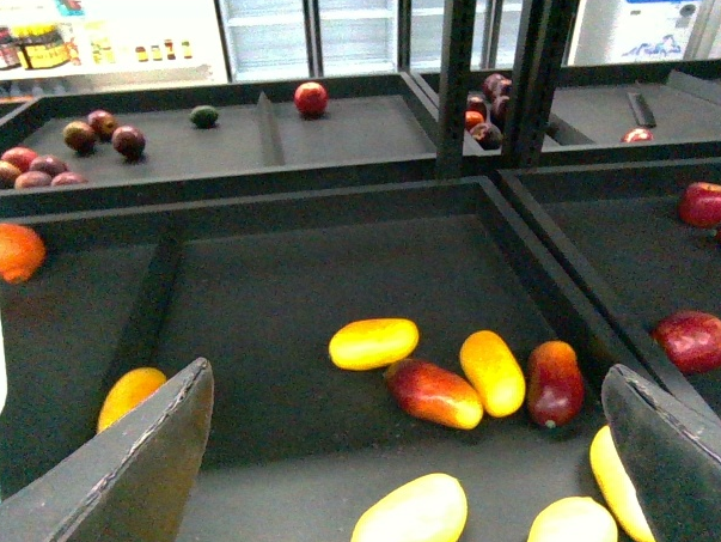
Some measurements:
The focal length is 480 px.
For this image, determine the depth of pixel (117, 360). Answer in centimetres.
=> approximately 61.2 cm
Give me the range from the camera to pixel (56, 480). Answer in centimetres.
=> approximately 6.8 cm
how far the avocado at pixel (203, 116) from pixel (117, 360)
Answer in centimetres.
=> approximately 98.3 cm
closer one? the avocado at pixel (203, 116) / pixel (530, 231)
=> pixel (530, 231)
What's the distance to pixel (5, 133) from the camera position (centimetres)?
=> approximately 128.9 cm
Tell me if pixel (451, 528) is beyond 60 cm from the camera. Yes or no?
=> no
